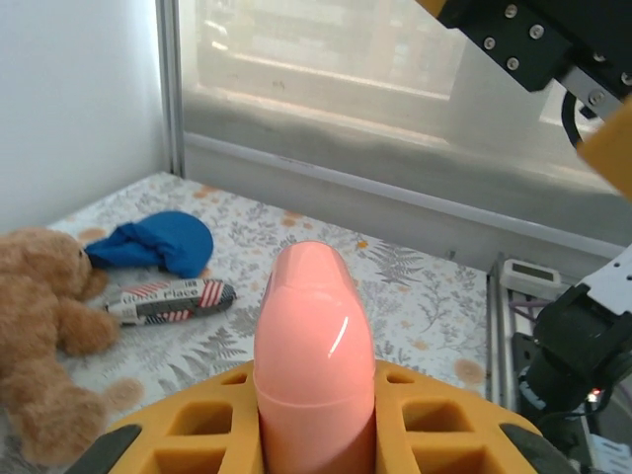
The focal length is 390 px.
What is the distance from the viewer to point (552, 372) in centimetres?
42.5

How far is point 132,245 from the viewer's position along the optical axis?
55.2 cm

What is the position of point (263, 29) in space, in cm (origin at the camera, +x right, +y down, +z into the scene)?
(-9.5, -40.7, 75.4)

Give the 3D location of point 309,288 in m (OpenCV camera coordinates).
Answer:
(0.000, 0.009, 0.067)

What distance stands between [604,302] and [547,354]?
9.0 centimetres

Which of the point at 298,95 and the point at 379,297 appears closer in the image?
the point at 379,297

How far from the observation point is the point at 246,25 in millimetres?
762

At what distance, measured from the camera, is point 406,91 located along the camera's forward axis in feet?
2.359

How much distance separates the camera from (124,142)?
789mm

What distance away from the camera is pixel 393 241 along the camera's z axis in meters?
0.860

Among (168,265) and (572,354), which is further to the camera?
(168,265)

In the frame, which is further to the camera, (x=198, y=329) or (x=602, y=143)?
(x=198, y=329)

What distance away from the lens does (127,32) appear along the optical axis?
713 mm

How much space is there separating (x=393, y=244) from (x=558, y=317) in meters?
0.354

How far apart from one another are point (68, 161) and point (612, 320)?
0.812m

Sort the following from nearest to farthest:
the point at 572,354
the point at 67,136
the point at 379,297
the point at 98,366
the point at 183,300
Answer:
the point at 572,354
the point at 98,366
the point at 183,300
the point at 379,297
the point at 67,136

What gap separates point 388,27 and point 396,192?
306mm

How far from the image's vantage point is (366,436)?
64 mm

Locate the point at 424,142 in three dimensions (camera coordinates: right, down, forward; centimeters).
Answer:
(21.7, -18.2, 74.8)

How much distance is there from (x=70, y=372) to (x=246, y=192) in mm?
592

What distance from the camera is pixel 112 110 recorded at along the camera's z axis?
73.4 cm

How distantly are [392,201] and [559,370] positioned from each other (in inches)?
18.55

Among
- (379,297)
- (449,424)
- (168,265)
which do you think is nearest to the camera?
(449,424)
